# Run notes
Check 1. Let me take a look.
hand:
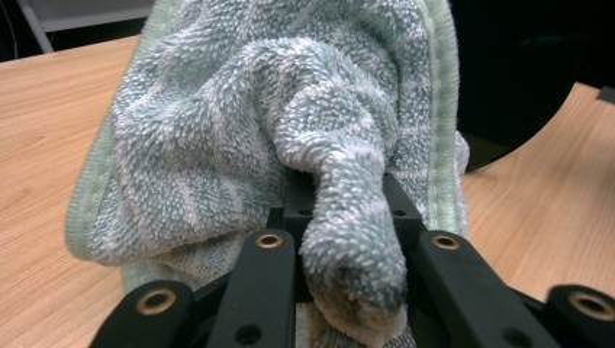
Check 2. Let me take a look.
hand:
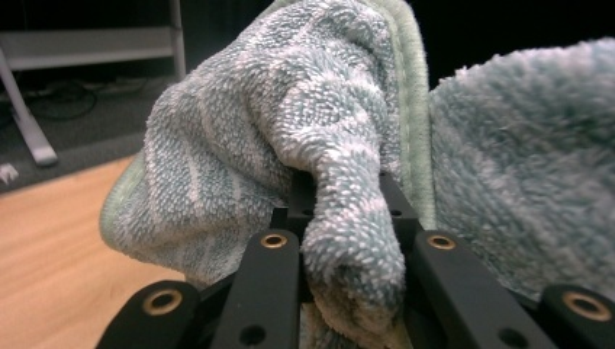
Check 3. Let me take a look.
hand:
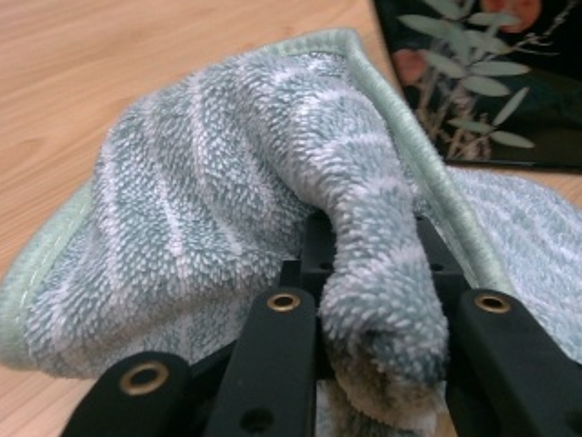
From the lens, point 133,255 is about 9 cm away.
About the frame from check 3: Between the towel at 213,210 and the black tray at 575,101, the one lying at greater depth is the black tray.
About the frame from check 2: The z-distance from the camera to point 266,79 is 9 cm.
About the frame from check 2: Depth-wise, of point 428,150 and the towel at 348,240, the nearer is the towel at 348,240.
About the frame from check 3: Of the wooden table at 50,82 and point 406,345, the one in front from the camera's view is point 406,345.
